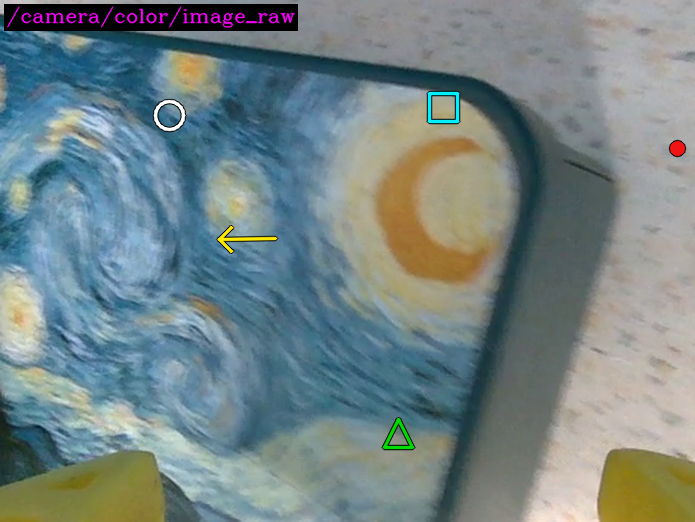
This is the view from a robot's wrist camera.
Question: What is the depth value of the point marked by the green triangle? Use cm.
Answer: approx. 8.5 cm

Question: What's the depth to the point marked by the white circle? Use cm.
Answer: approx. 10.9 cm

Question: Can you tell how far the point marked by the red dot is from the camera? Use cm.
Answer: approx. 12.8 cm

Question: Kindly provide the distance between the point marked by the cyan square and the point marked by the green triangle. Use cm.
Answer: approx. 4.6 cm

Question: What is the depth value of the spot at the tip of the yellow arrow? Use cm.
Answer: approx. 10.3 cm

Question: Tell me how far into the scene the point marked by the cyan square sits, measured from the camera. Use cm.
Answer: approx. 7.8 cm

